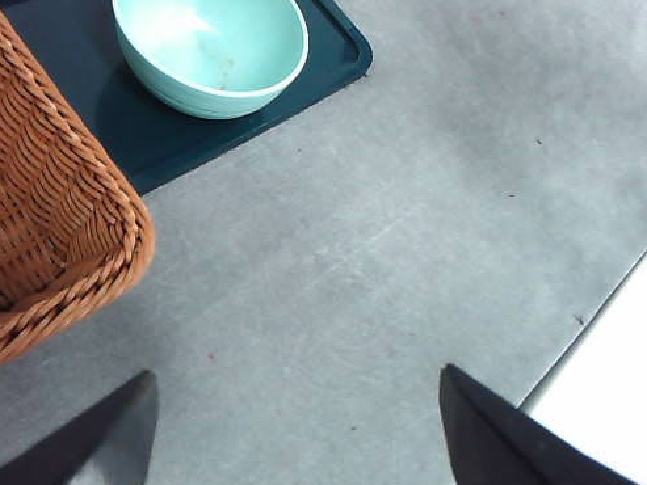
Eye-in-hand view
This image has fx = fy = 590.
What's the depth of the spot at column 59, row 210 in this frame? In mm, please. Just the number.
304
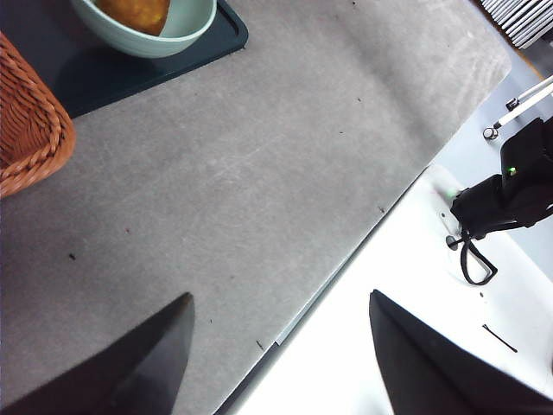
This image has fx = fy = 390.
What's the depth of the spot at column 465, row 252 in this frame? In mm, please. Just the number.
494
